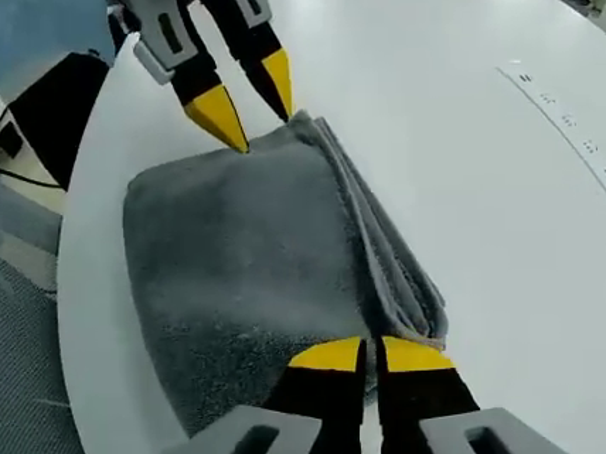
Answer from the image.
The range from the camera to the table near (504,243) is 18 cm.
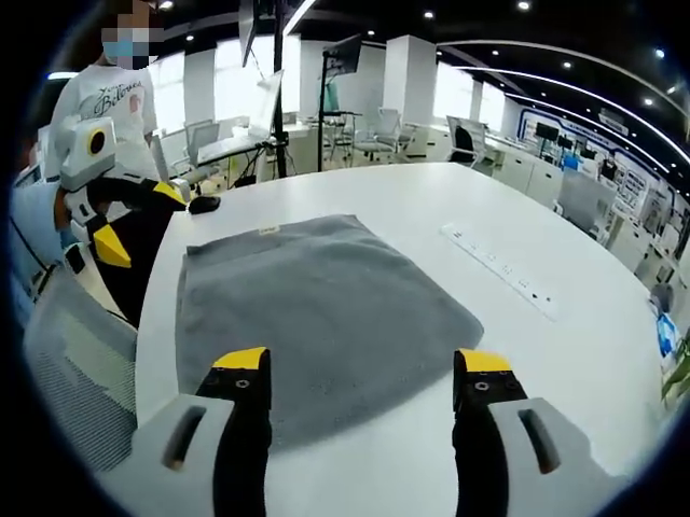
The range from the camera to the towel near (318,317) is 26 cm.
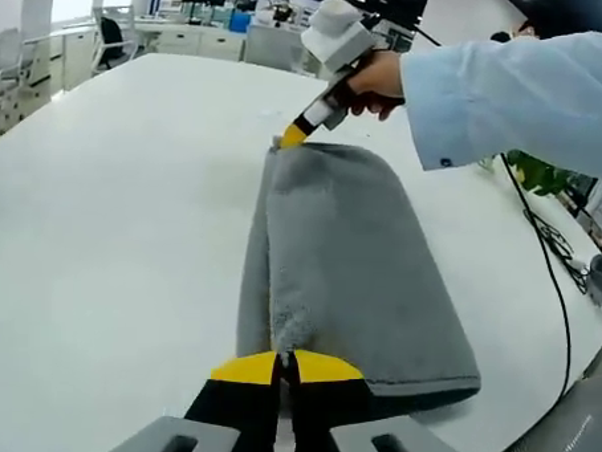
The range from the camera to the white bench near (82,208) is 21 cm.
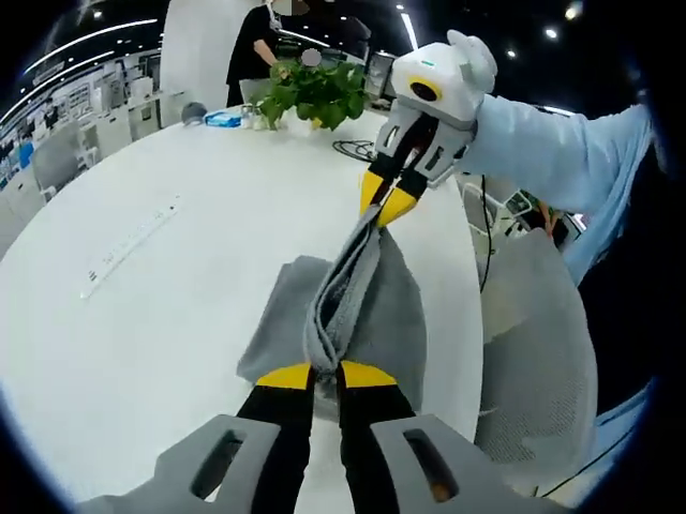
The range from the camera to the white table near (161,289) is 24 cm.
